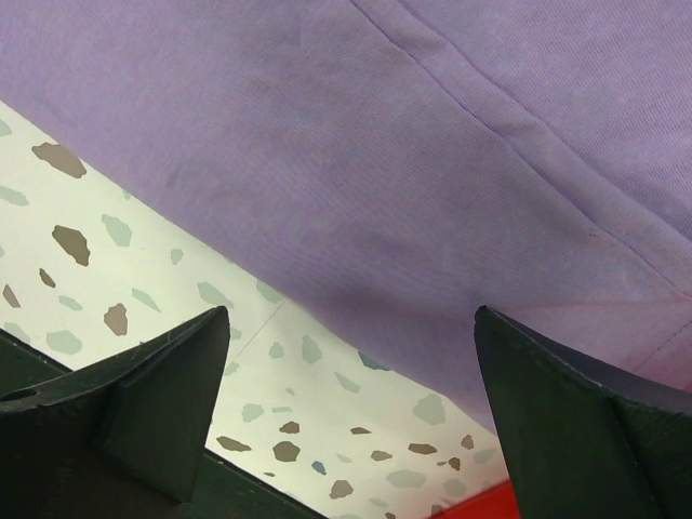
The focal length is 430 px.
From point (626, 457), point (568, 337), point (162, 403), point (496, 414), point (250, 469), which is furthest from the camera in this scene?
point (250, 469)

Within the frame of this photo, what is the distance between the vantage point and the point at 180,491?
0.107 m

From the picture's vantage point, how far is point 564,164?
0.132 metres

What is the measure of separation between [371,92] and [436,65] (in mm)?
21

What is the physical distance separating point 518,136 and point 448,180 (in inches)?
0.98

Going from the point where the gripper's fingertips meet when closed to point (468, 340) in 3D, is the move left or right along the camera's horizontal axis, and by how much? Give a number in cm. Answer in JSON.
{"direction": "right", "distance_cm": 4.8}

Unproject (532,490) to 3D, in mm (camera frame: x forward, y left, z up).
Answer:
(101, -43, -54)

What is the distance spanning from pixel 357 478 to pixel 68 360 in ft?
0.547

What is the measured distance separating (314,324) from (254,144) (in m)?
0.078

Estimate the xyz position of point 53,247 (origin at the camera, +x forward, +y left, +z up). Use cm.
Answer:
(18.3, 13.1, 0.8)

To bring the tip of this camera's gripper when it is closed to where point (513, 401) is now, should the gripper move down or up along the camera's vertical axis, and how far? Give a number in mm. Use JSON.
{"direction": "down", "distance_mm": 18}

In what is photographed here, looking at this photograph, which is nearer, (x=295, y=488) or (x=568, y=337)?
(x=568, y=337)

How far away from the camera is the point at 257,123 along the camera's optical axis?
0.141 metres

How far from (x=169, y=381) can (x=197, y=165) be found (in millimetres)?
83

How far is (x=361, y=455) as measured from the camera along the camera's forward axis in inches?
8.76

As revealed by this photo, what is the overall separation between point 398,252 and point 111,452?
0.108m

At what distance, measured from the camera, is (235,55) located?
0.431 feet

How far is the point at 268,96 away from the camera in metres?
0.136

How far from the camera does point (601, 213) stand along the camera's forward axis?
13.8cm

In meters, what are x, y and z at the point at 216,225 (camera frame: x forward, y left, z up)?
(0.164, 0.053, 0.016)

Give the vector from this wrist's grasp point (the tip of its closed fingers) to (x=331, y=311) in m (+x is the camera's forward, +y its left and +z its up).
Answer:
(0.027, 0.008, -0.001)

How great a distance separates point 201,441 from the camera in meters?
0.122

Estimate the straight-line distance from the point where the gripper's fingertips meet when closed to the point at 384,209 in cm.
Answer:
4.0

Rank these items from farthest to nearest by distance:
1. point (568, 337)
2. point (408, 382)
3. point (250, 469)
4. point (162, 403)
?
point (250, 469) → point (408, 382) → point (568, 337) → point (162, 403)

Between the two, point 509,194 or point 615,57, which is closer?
point 615,57

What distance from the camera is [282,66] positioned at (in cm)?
13.1

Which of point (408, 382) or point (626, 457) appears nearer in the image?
point (626, 457)
